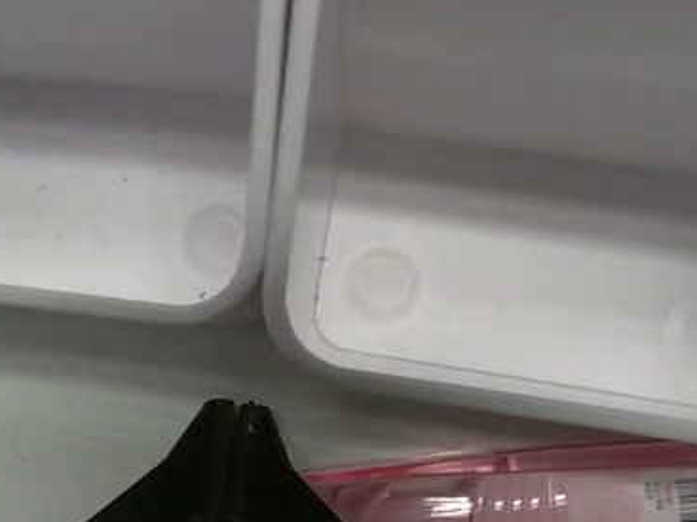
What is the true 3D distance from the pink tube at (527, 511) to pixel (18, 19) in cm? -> Approximately 12.5 centimeters.
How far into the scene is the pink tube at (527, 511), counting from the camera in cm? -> Approximately 13.6 centimeters.
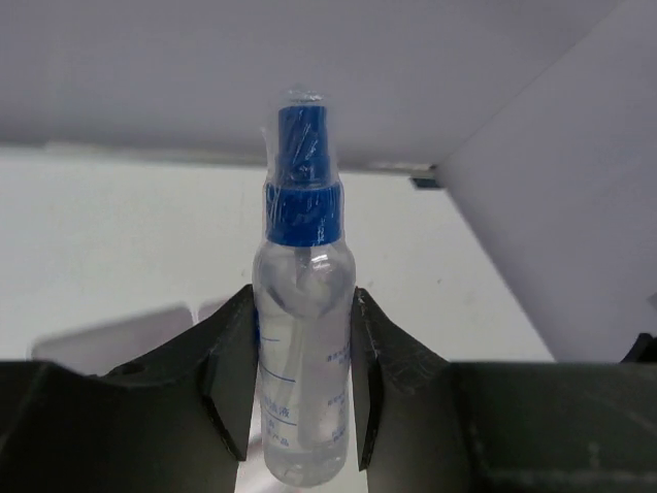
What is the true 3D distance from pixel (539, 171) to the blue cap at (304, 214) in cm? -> Approximately 86.4 centimeters.
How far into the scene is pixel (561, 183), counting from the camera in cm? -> Approximately 81.3 centimeters.
